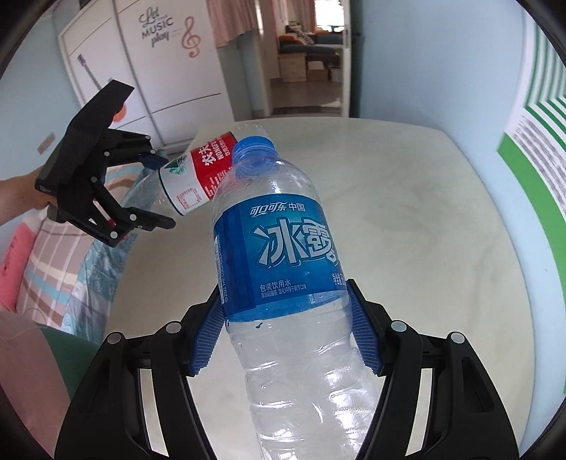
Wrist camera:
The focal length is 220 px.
The distance between the lens and the empty blue-label bottle at x=283, y=255 is 94mm.
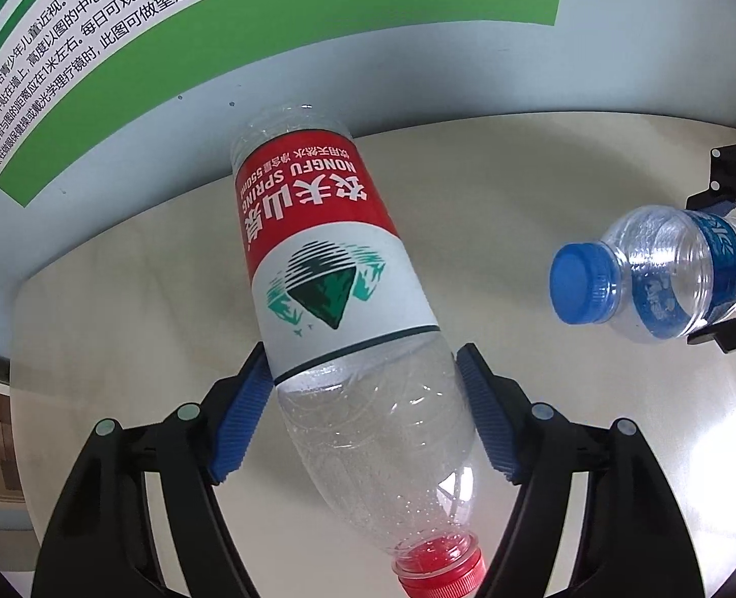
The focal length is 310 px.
The distance between the lens and the cream tabletop at x=518, y=185 is 165mm.
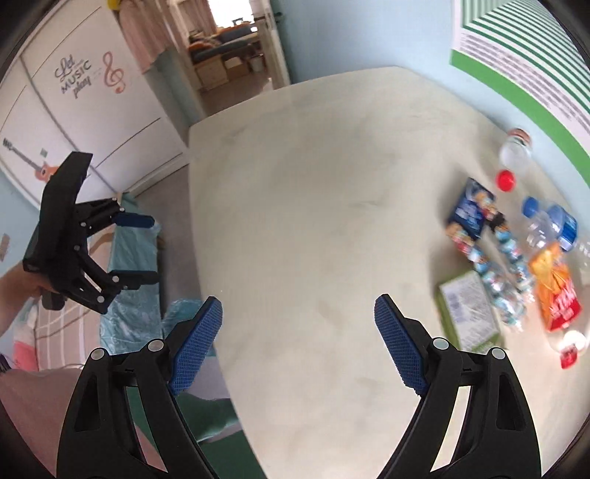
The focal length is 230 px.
The distance between the lens and the point at x=370, y=108 is 389mm.
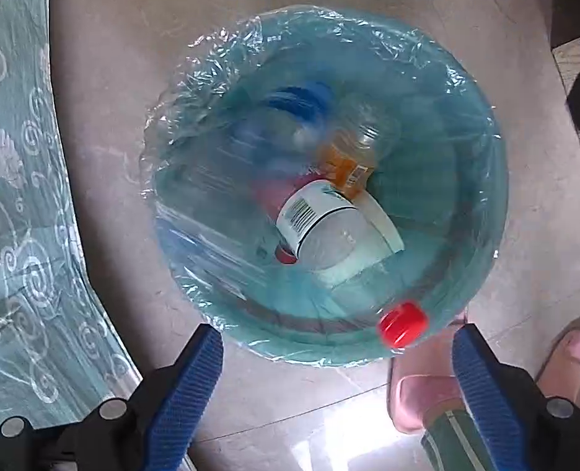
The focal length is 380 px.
The distance between the lens and the point at x=60, y=88 is 465mm.
